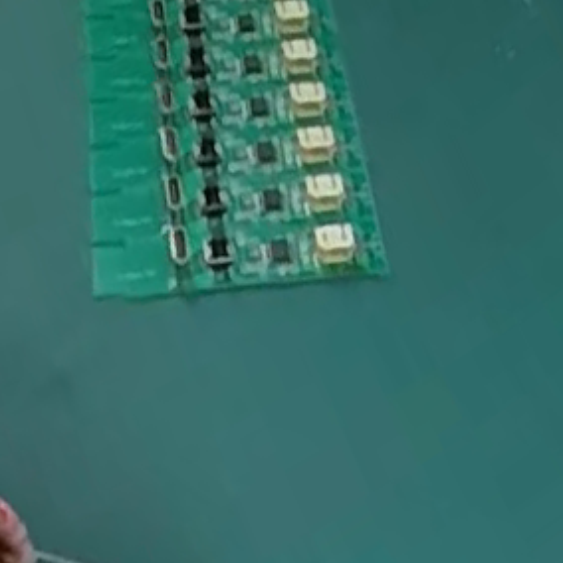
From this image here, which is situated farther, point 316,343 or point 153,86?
point 153,86

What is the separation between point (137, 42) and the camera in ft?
0.959

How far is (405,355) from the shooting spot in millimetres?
253

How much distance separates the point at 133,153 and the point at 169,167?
0.014m

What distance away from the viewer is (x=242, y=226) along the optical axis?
268mm

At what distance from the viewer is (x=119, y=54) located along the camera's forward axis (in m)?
0.291

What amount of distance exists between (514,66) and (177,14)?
8.6 centimetres

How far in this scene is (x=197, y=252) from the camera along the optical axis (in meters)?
0.262

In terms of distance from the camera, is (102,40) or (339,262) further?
(102,40)

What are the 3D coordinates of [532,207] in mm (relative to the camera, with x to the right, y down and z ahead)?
(59, -17, 279)

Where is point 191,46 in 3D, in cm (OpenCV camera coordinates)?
(-2.2, -5.7, 29.3)

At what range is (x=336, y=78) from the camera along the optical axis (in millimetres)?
293

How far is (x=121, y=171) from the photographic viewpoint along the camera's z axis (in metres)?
0.278

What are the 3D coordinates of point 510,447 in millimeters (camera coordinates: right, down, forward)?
(46, 33, 244)

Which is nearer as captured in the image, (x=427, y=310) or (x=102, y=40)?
(x=427, y=310)

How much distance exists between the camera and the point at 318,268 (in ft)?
0.860

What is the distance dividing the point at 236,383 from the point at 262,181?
0.051 meters

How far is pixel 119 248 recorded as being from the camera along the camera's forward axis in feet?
0.868

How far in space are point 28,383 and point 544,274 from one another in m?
0.115

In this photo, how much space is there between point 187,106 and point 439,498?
0.109 meters
